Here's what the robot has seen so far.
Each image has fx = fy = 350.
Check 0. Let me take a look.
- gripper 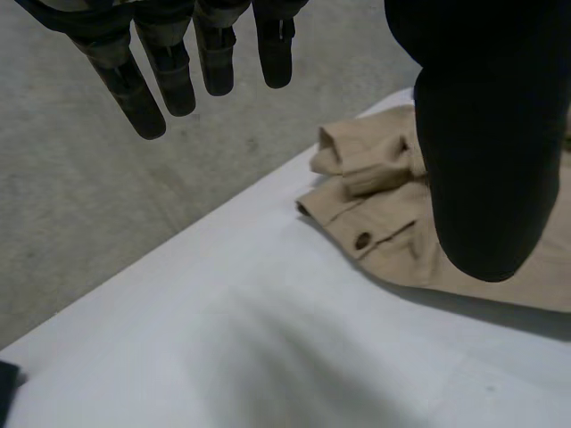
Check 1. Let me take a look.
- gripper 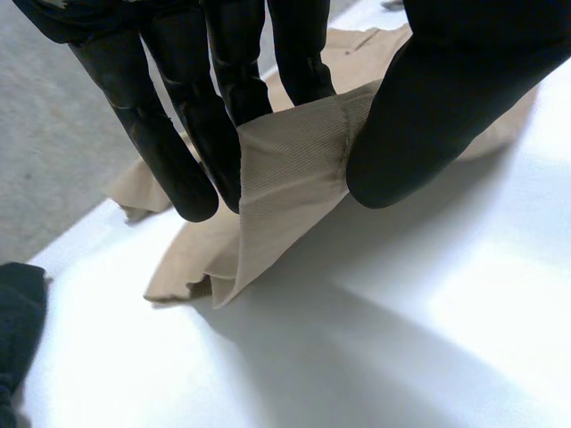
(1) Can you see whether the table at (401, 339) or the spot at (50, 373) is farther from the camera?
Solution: The spot at (50, 373)
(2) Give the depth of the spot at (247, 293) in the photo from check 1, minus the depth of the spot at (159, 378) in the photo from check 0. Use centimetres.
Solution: -5.0 cm
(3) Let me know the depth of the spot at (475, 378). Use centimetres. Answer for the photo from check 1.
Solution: Roughly 16.7 cm
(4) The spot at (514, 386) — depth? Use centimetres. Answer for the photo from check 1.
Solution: Roughly 15.9 cm
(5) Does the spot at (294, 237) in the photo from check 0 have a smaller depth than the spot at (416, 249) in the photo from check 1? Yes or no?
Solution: No
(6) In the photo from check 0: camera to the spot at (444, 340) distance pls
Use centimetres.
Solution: Roughly 22.7 cm
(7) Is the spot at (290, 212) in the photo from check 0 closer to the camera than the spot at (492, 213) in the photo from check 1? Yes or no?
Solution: No
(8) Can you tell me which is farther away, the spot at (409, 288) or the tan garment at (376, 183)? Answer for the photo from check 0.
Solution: The tan garment at (376, 183)
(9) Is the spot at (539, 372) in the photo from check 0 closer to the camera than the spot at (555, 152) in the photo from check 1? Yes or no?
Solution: Yes
